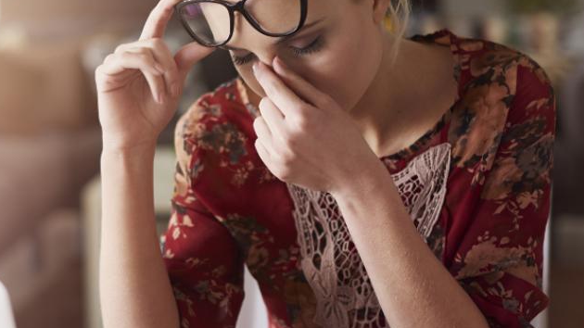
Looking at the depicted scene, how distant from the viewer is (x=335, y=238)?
3.91ft

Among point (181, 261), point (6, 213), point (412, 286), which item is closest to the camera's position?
point (412, 286)

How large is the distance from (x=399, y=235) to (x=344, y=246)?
0.27 m

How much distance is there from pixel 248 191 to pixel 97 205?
1.65 metres

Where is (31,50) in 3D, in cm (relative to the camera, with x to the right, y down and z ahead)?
(-114, -50, 429)

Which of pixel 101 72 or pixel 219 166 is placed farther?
pixel 219 166

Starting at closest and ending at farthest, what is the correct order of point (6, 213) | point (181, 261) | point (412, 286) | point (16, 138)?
point (412, 286) → point (181, 261) → point (6, 213) → point (16, 138)

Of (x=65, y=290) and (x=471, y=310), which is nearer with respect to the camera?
(x=471, y=310)

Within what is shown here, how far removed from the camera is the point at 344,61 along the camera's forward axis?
3.38 feet

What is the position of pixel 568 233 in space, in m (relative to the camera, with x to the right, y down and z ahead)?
(1.12, 0.28, 4.19)

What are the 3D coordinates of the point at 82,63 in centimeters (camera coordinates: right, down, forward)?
(-92, -44, 434)

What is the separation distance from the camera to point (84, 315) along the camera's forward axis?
3162 millimetres

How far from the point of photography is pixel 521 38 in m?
4.59

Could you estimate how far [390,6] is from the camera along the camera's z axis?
3.82ft

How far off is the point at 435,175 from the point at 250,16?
33cm

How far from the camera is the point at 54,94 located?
4252mm

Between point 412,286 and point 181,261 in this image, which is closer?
point 412,286

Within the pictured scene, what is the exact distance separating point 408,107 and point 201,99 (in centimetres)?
25

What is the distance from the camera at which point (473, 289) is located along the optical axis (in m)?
1.05

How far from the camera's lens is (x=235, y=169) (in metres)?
1.18

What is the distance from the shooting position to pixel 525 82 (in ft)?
3.82

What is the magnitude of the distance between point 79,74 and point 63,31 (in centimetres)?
61

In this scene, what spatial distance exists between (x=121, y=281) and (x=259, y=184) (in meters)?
0.24
